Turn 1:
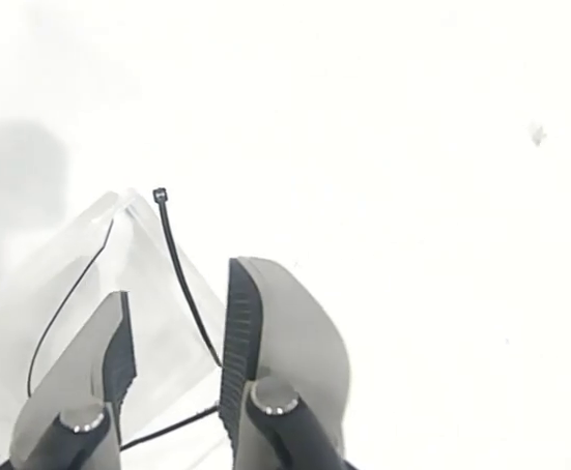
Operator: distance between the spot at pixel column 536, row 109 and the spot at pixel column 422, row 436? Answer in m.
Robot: 0.181
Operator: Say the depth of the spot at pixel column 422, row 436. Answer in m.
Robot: 0.271
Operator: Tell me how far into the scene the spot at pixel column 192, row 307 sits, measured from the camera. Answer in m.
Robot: 0.199
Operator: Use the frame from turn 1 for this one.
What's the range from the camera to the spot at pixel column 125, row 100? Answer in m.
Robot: 0.181
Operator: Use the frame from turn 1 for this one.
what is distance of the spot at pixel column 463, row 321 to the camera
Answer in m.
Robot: 0.275
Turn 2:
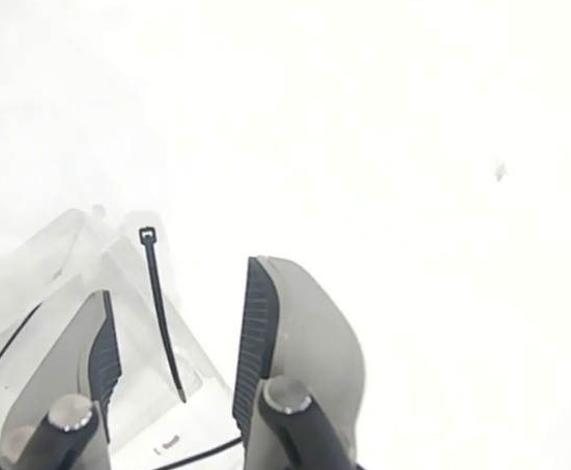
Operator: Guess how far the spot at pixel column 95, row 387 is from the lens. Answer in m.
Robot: 0.088
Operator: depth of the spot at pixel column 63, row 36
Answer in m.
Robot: 0.142
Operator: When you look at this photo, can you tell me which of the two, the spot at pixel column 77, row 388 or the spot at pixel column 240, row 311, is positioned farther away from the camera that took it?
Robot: spot at pixel column 240, row 311
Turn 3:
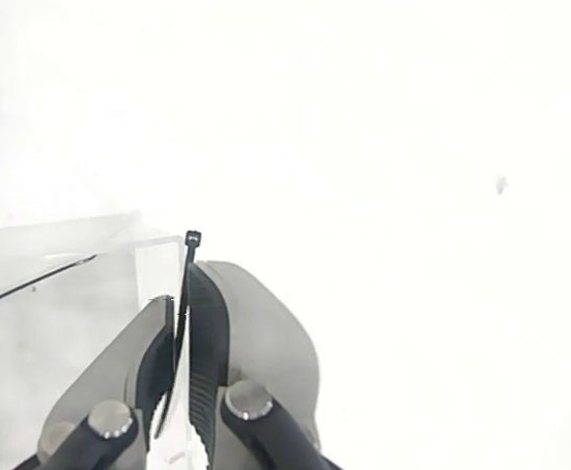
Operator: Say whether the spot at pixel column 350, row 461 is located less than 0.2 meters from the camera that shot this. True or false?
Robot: false
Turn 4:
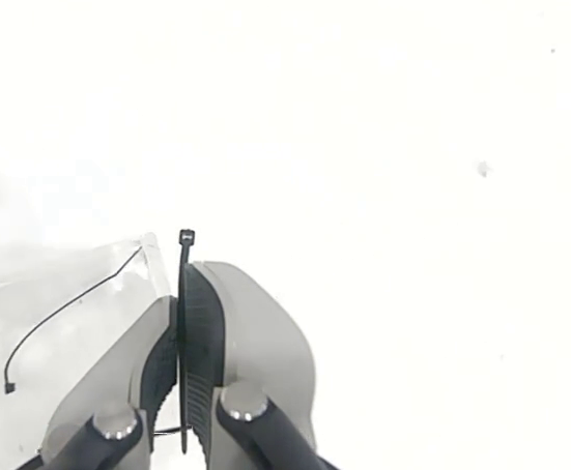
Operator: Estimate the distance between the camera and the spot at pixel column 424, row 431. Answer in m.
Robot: 0.280
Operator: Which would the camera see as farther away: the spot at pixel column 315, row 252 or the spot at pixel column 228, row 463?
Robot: spot at pixel column 315, row 252
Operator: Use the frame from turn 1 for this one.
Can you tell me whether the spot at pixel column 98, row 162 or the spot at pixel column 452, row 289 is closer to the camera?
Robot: spot at pixel column 98, row 162
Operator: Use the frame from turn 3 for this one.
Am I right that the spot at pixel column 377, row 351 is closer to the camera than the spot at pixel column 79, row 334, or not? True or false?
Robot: false
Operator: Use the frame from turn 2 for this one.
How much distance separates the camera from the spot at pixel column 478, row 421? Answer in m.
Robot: 0.335
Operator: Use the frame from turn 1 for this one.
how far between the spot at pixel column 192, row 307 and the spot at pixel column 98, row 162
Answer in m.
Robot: 0.073
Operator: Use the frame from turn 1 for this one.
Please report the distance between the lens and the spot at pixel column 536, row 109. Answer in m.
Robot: 0.277
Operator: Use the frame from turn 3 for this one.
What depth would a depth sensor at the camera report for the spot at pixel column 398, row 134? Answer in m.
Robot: 0.240
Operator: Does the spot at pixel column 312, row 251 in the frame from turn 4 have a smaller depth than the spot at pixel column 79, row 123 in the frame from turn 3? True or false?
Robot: false
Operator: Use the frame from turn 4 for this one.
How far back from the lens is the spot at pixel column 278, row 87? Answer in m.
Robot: 0.268
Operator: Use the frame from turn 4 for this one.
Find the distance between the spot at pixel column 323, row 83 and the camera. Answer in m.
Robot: 0.278
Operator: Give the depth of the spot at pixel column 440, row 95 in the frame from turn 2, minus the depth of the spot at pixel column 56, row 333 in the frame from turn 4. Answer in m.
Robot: 0.039
